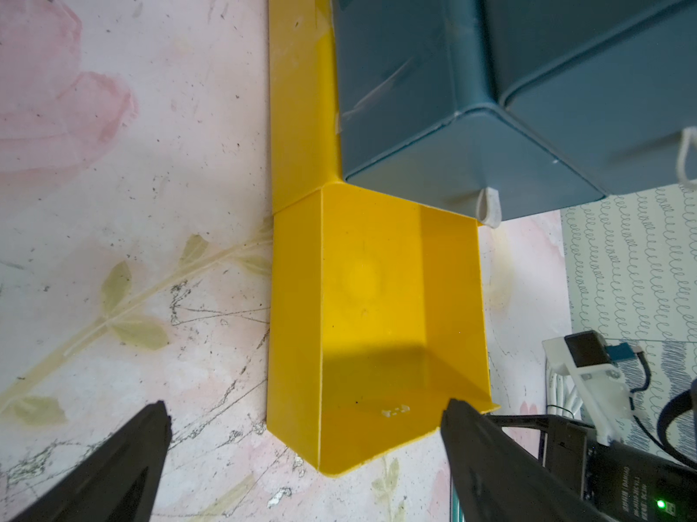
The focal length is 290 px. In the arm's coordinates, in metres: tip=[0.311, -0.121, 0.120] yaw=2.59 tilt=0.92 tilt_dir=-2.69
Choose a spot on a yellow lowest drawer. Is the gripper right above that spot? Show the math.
Yellow lowest drawer: at (377, 346)
Going straight down, the gripper lands at: (207, 383)
Offset right in the image ~ 0.147 m
Offset up in the image ~ 0.017 m
Image right, in the arm's axes = (cos(yaw), sin(yaw)) = (cos(2.59), sin(2.59)) = (-0.852, 0.524)
Image up, in the arm's axes = (-sin(yaw), cos(yaw)) = (-0.524, -0.852)
Move = offset right * image right + offset up * image up = 0.147 * (-0.852, 0.524) + 0.017 * (-0.524, -0.852) = (-0.134, 0.063) m
Goal = tip + move = (0.311, -0.121) + (-0.134, 0.063) = (0.177, -0.058) m
Length of the move = sqrt((-0.134)**2 + 0.063**2) = 0.148 m
Lined up (within 0.02 m)? 0.148 >= 0.02, so no
